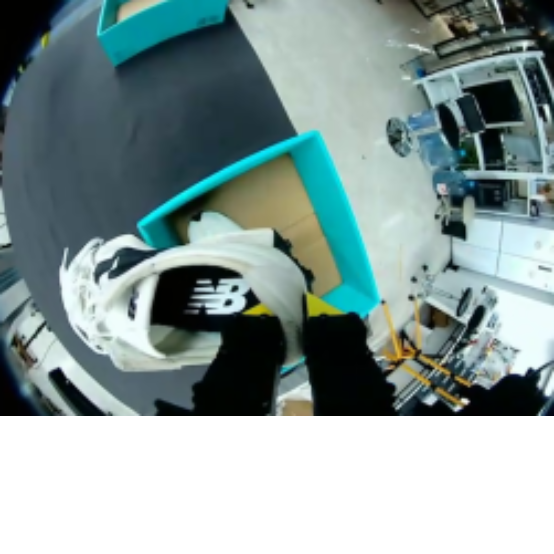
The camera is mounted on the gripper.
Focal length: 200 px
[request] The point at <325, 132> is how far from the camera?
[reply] Approx. 1324 mm.
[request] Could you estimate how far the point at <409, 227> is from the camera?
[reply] Approx. 1638 mm.
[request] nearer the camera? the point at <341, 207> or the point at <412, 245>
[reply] The point at <341, 207>.
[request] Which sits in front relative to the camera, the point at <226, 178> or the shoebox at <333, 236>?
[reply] The point at <226, 178>.
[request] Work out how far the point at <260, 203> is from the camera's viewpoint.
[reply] Approx. 412 mm.
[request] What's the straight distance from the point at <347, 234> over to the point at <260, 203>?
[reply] Approx. 182 mm.
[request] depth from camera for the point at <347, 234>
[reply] Approx. 360 mm.
